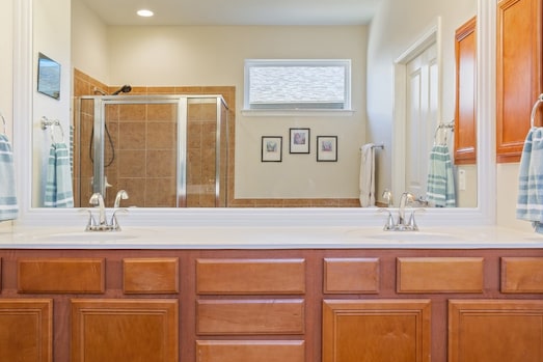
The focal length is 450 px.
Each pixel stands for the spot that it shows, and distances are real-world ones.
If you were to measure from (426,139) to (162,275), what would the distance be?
4.95ft

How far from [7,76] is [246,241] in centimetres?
147

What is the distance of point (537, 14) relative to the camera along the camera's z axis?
1939mm

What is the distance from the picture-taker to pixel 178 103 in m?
2.25

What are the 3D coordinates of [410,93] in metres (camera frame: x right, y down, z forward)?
(0.72, -0.45, 2.35)

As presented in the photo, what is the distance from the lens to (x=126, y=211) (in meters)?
2.24

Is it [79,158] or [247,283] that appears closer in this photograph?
[247,283]

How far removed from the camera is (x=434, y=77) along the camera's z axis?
2.37m

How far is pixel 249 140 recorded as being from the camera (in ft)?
7.48

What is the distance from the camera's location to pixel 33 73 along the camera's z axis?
7.30 feet

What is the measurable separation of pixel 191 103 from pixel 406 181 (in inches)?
46.6

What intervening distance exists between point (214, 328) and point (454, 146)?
60.3 inches

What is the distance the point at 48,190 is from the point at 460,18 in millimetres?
2297

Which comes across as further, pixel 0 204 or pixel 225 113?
pixel 225 113

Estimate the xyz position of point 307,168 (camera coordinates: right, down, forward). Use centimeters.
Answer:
(18, -6, 230)

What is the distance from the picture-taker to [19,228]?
2.14 meters

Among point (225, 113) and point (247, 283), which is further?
point (225, 113)

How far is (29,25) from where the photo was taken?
7.24 feet

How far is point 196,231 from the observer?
2.08m

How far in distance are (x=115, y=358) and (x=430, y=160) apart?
1759 millimetres

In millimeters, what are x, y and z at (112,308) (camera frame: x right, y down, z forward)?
(-609, 489, 1678)
